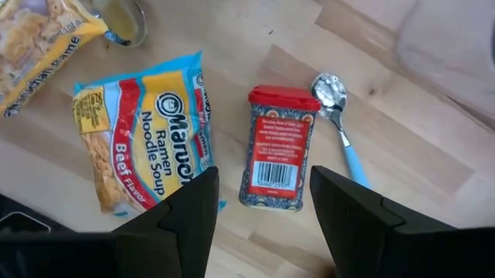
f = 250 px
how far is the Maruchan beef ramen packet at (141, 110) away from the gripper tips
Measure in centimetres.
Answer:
13.2
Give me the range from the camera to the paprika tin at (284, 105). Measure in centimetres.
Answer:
15.7
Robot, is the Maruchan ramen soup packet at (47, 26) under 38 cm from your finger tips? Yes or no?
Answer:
yes
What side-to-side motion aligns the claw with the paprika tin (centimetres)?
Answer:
right: 1.3
